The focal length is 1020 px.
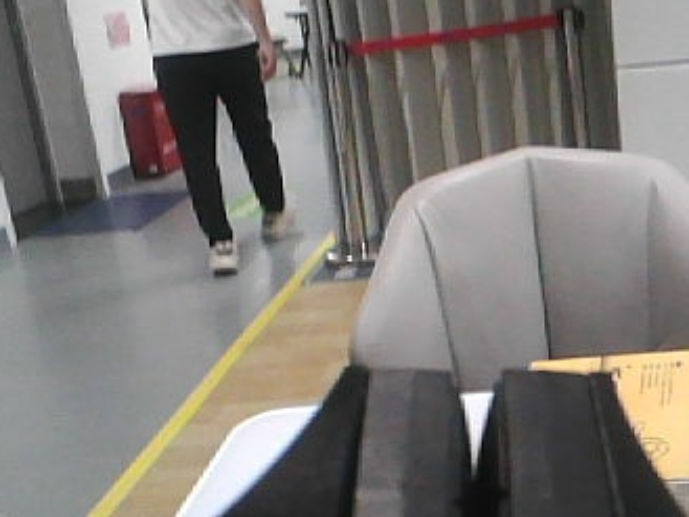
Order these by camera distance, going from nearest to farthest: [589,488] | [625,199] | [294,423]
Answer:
[589,488]
[294,423]
[625,199]

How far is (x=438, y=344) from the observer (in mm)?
1224

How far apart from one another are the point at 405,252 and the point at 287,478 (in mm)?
1137

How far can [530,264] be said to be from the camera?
1.26 m

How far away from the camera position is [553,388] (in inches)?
4.27

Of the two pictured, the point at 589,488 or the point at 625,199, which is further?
the point at 625,199

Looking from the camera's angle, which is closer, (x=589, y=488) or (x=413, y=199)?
(x=589, y=488)

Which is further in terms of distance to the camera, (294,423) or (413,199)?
(413,199)

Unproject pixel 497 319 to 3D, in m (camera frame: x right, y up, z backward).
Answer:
(0.186, -0.075, -1.246)

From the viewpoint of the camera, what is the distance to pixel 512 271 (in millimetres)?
1251

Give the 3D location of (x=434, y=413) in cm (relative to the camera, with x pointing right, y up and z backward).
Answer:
(0.9, -1.6, -10.7)

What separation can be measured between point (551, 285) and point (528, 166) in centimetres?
15.3

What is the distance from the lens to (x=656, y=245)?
1.19 m

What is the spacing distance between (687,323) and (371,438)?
3.719 ft

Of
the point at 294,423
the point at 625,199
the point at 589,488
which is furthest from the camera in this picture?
the point at 625,199

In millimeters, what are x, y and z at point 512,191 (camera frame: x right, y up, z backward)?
(207, 83, -1261)

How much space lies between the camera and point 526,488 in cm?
9.0

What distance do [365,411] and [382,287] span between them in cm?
109.8

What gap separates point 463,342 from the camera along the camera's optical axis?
1.24 metres

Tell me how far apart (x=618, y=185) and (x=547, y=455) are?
117.1cm

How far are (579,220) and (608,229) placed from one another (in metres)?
0.04

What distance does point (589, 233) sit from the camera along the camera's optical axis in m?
1.23

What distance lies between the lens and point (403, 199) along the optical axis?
50.60 inches
